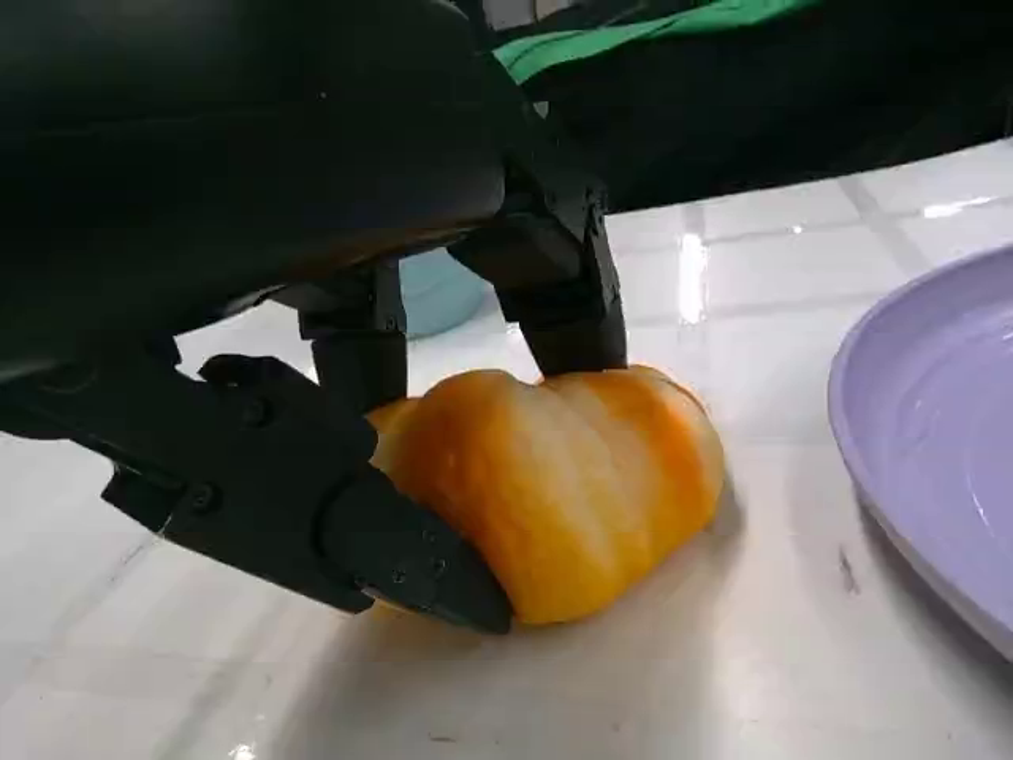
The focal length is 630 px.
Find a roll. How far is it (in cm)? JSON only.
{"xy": [554, 477], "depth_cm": 12.4}
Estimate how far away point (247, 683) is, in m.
0.149
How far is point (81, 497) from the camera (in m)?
0.250
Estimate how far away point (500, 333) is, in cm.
29.6
